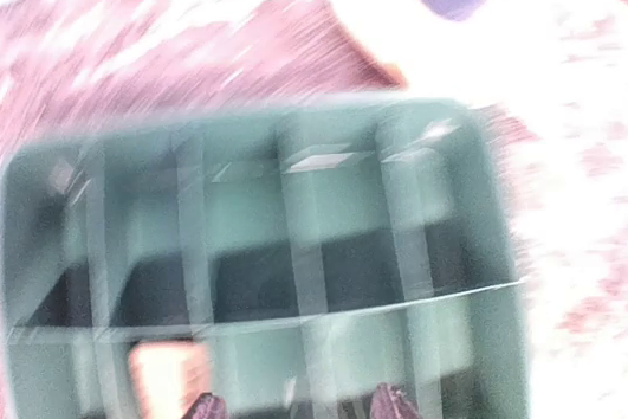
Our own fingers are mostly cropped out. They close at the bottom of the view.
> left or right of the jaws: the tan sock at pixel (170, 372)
left
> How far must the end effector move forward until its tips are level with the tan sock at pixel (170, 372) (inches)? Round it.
4
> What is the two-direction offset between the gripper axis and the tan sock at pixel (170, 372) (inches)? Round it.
left by 3; down by 4
